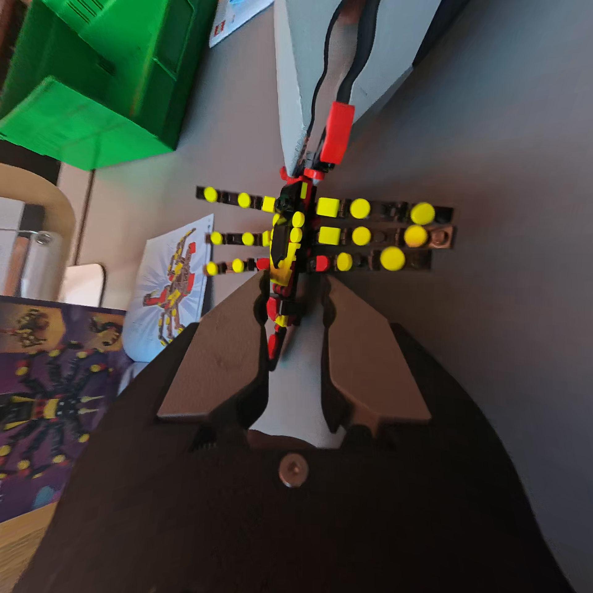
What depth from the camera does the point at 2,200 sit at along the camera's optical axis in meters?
0.235

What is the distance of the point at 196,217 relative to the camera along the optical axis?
237 mm

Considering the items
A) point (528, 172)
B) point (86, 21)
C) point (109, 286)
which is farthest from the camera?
point (86, 21)

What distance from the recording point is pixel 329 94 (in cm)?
17.9

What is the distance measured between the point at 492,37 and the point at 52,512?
41.0 cm

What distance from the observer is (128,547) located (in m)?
0.041

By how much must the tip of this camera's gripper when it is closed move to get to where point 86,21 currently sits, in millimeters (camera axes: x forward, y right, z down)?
(203, -300, -378)

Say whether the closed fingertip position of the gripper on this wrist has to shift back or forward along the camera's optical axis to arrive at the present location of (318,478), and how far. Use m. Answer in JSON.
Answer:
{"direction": "back", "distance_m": 0.104}

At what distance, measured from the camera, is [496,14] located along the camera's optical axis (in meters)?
0.131

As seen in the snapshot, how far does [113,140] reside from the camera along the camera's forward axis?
27.9 centimetres

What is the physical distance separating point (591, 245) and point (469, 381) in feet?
0.234

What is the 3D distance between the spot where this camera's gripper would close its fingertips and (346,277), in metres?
0.031

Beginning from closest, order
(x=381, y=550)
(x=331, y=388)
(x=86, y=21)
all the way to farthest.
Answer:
(x=381, y=550)
(x=331, y=388)
(x=86, y=21)

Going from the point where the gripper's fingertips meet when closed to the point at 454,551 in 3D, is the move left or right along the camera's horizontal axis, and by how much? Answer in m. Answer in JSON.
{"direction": "right", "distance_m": 0.026}

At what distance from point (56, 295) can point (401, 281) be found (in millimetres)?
310

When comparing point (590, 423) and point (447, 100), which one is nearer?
point (590, 423)

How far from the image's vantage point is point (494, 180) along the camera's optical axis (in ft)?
0.390

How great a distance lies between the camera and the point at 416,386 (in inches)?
2.78

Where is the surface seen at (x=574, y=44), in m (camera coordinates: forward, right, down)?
(0.112, 0.125, -0.113)

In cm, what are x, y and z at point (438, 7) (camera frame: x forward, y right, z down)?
(10.0, 5.7, -11.6)

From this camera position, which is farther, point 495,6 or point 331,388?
point 495,6

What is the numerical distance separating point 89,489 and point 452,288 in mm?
143

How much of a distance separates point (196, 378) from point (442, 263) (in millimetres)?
121

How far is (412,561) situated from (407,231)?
9.6 centimetres

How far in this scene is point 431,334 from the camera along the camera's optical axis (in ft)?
0.398

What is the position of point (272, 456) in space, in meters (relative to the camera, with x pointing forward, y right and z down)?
(0.052, -0.005, 0.033)

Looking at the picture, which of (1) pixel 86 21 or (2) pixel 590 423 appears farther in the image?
(1) pixel 86 21
